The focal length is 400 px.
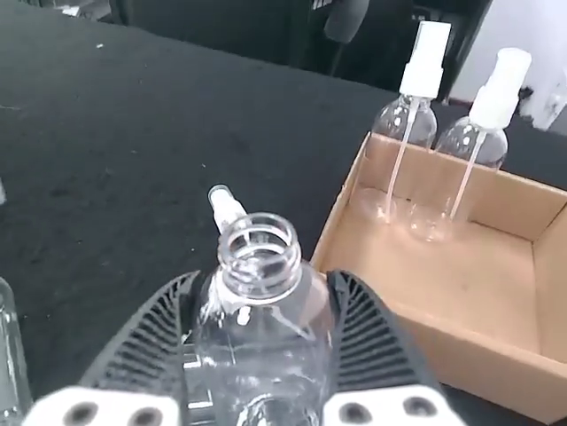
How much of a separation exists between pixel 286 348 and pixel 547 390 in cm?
18.2

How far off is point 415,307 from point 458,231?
8.8cm

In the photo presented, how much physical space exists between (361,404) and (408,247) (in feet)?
0.800

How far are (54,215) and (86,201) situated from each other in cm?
2.2

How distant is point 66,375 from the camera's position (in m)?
0.223

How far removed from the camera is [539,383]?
212 mm

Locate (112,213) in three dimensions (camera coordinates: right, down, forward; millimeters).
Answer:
(-117, 2, 289)

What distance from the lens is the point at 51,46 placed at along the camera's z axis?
0.426 metres

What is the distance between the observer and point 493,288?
0.291 meters

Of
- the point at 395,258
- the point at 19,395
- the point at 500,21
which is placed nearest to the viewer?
the point at 19,395

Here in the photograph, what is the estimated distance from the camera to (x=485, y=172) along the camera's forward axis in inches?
11.32

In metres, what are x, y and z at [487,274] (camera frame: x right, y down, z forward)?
(0.156, 0.047, 0.299)

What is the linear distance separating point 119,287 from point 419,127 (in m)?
0.227

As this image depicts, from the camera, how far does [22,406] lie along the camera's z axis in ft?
0.696

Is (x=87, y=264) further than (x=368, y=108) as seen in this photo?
No

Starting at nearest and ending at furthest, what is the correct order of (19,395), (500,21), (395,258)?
(19,395) → (395,258) → (500,21)

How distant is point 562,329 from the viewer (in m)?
0.251

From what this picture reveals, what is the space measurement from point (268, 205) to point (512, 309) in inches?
7.32

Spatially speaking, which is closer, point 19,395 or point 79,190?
point 19,395

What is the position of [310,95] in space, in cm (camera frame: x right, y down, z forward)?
(3.4, -11.3, 39.8)

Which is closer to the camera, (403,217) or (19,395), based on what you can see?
(19,395)

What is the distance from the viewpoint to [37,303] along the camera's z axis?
24.6 cm

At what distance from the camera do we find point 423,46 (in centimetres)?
25.0
